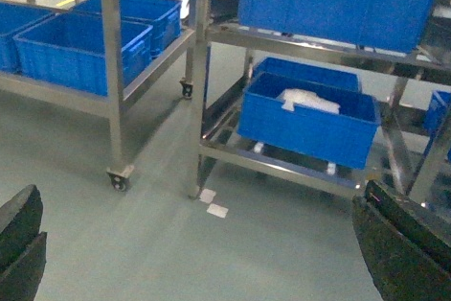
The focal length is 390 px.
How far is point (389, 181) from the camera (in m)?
1.382
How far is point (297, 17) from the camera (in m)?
1.037
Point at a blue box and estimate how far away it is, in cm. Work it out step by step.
Location: (339, 138)
Opposite edges: (244, 99), (374, 135)
Apparent size = √((374 - 244)² + (135 - 99)²) = 135 px
Physical size ≈ 40.2 cm
Distance = focal length · physical size / apparent size = 390 · 40.2 / 135 = 116.1 cm
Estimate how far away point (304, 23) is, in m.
1.036
